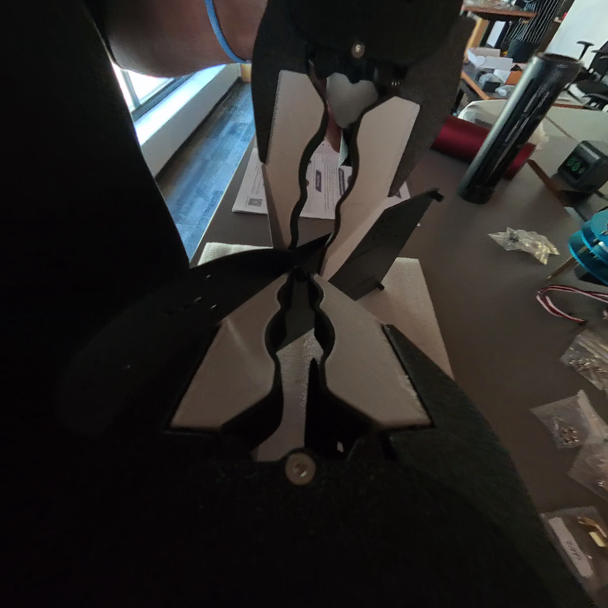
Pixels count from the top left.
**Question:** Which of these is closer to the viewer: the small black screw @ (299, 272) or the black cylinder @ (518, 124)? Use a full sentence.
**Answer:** Checking the small black screw @ (299, 272) against the black cylinder @ (518, 124), the one with less depth is the small black screw.

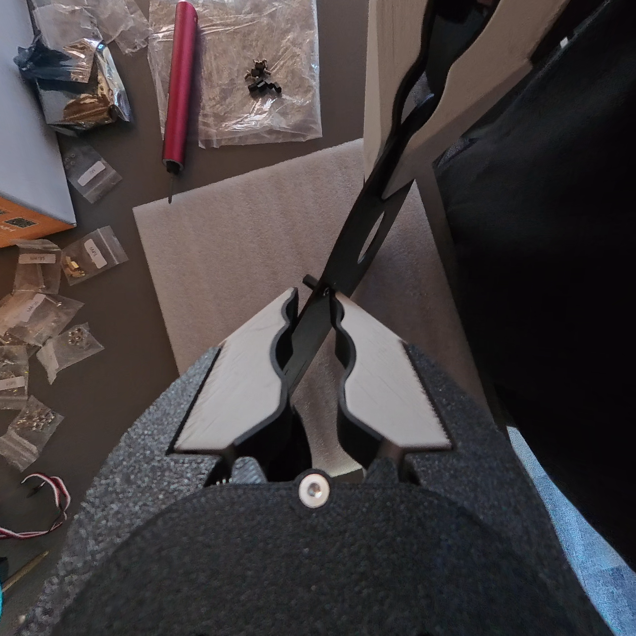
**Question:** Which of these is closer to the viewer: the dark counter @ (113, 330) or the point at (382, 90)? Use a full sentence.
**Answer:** Checking the dark counter @ (113, 330) against the point at (382, 90), the one with less depth is the point at (382, 90).

